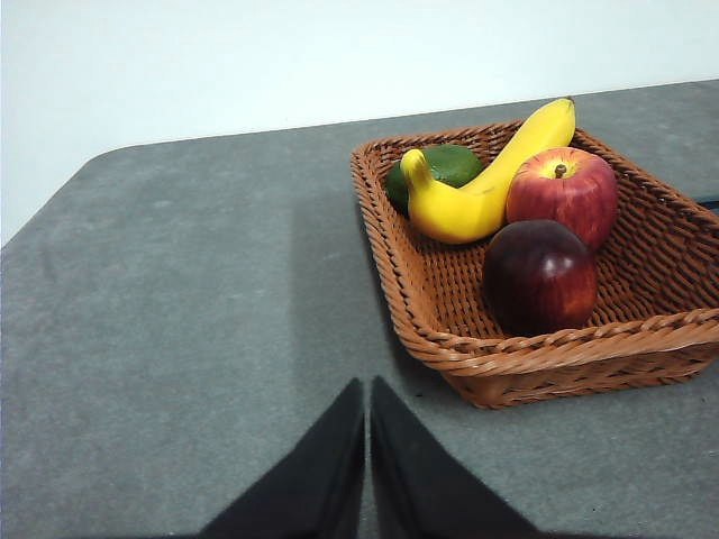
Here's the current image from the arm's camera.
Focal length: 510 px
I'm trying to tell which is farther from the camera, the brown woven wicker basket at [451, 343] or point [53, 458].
point [53, 458]
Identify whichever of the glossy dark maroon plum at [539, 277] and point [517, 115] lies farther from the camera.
point [517, 115]
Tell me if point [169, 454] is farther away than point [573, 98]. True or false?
false
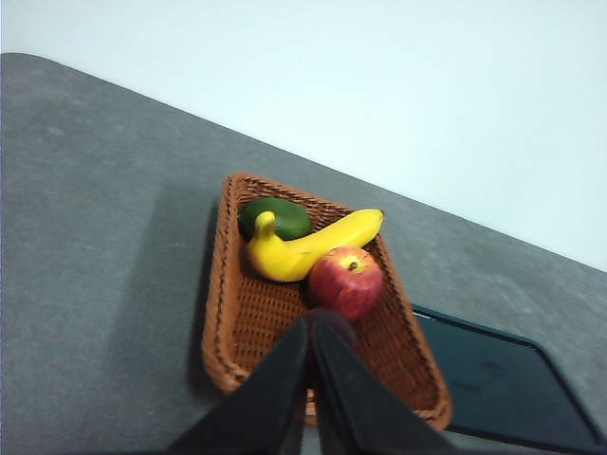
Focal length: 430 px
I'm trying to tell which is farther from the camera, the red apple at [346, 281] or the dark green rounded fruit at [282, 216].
the dark green rounded fruit
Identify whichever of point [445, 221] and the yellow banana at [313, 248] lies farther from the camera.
point [445, 221]
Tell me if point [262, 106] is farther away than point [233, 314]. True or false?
true
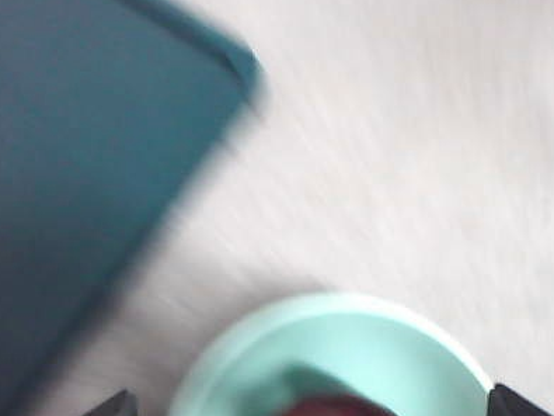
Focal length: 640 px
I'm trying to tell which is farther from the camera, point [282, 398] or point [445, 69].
point [445, 69]
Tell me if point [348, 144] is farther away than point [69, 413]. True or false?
true
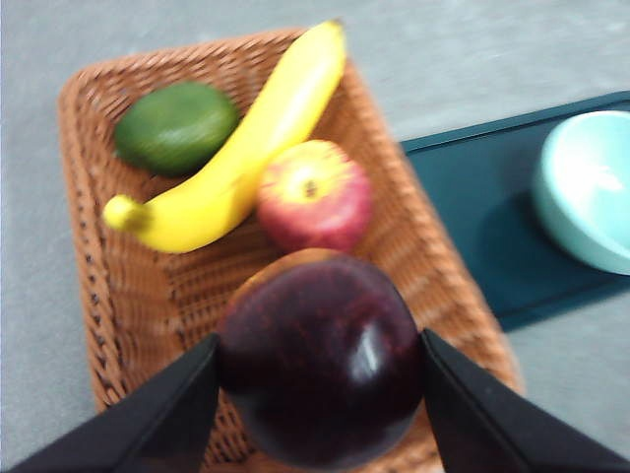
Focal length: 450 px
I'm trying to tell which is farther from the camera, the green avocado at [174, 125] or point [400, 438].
the green avocado at [174, 125]
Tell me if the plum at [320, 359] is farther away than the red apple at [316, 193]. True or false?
false
